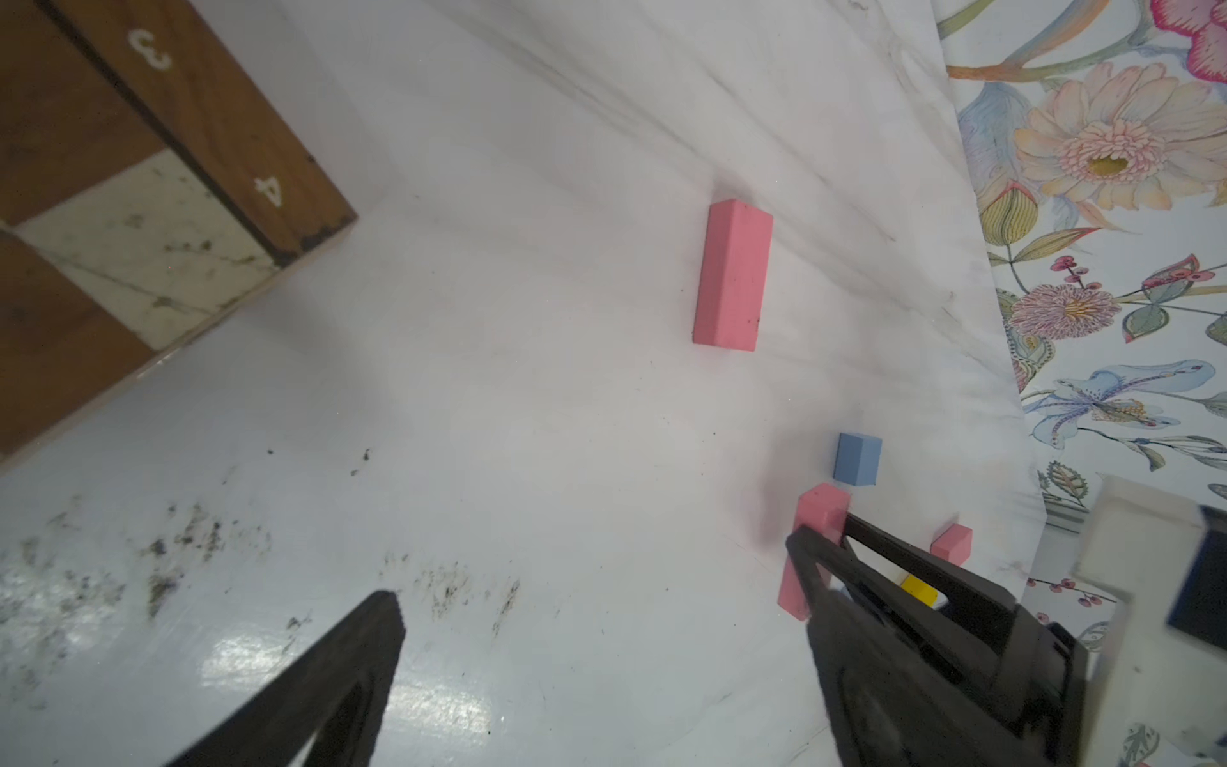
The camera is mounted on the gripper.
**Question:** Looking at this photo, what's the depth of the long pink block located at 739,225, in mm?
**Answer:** around 186 mm

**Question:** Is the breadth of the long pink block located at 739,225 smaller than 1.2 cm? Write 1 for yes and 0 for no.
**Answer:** 0

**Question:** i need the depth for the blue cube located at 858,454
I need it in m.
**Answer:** around 0.279 m

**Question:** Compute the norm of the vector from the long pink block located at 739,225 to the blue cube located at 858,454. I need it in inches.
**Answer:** around 7.0 in

